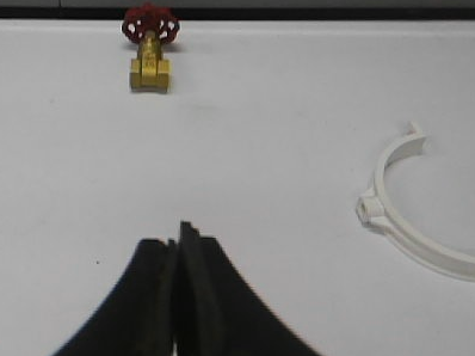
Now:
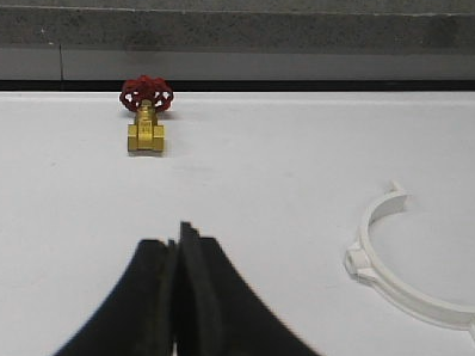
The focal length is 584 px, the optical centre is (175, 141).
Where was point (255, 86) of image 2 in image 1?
[268, 14]
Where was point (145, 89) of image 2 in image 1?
[148, 18]
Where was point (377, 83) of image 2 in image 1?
[399, 10]
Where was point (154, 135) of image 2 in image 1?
[159, 71]
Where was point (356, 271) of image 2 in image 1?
[368, 219]
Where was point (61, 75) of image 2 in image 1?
[58, 2]
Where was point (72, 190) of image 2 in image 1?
[71, 129]
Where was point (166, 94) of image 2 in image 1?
[171, 25]
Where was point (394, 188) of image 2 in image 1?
[413, 129]
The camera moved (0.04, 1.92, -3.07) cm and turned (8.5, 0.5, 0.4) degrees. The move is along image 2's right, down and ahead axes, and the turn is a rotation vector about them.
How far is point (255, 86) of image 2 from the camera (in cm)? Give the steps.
Same point in image 1: (268, 14)
Lens distortion: small
With the camera's turn undone = (268, 14) rotated by (-8.5, -0.5, -0.4) degrees = (260, 102)
Shift in y = 102 - 86 = 16 px
Pixels from centre = 102 - 141 = -39 px
Depth = (focal length * move down - pixels from centre * move ahead) / shift = (584 * 1.92 - (-39) * (-3.07)) / 16 = (1121.28 - 119.73) / 16 = 1001.55 / 16 = 62.6 cm
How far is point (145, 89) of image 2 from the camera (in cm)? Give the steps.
Same point in image 1: (148, 18)
Lens distortion: small
With the camera's turn undone = (148, 18) rotated by (-8.5, -0.5, -0.4) degrees = (143, 107)
Shift in y = 107 - 89 = 18 px
Pixels from centre = 107 - 141 = -34 px
Depth = (focal length * move down - pixels from centre * move ahead) / shift = (584 * 1.92 - (-34) * (-3.07)) / 18 = (1121.28 - 104.38) / 18 = 1016.9 / 18 = 56.5 cm
